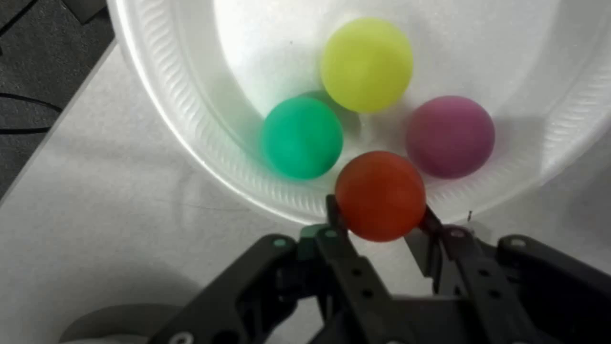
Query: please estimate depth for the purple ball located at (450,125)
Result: I'd say 0.159 metres.
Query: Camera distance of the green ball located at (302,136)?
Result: 0.161 metres or so.
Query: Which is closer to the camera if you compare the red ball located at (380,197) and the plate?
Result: It's the red ball.
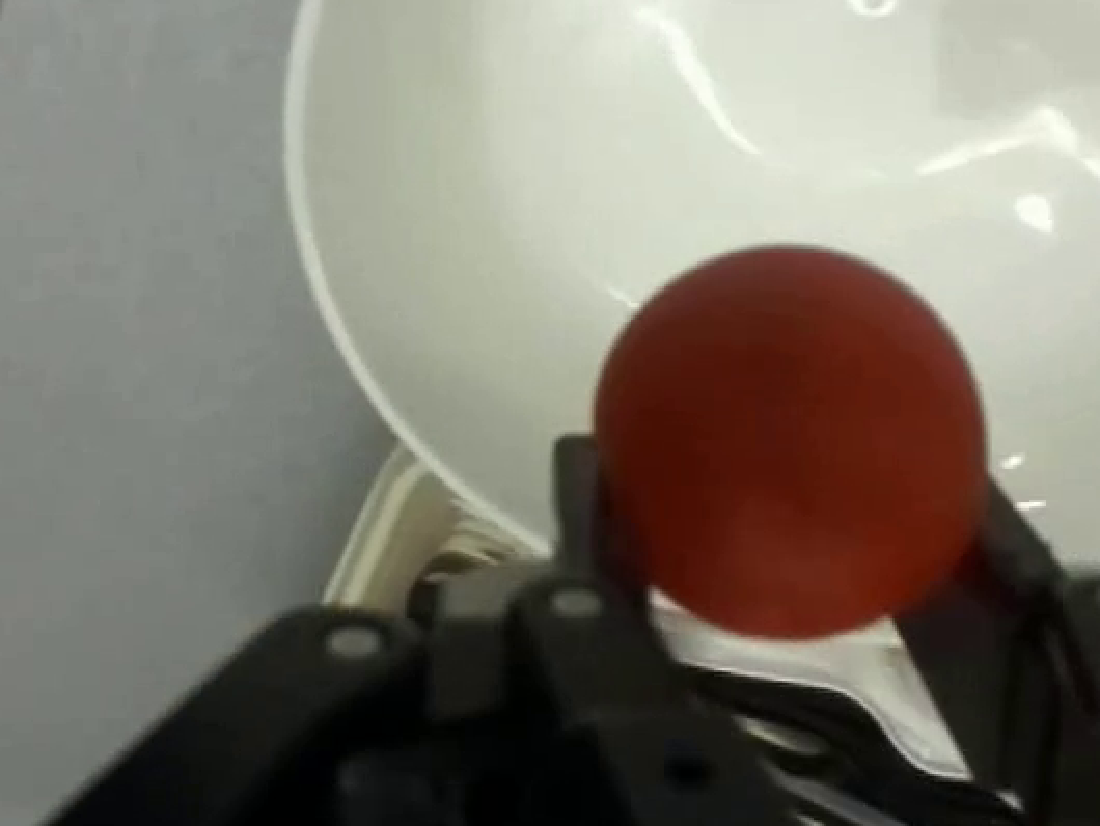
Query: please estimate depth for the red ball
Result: I'd say 0.146 metres.
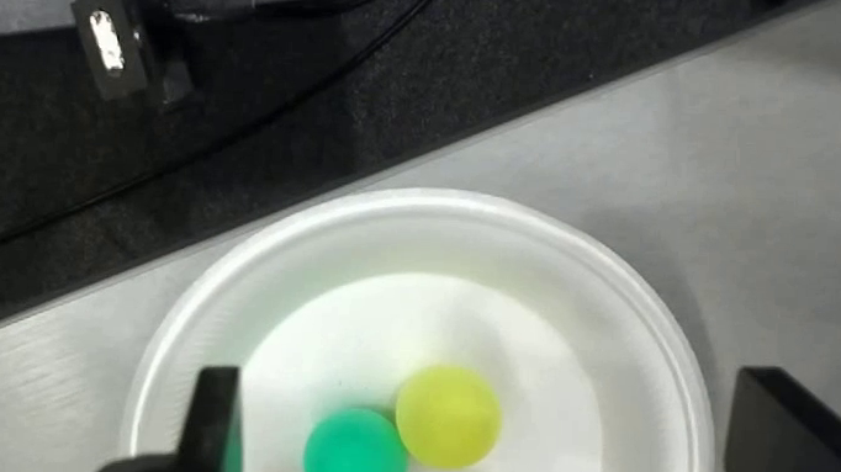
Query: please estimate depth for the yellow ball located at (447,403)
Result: I'd say 0.334 metres.
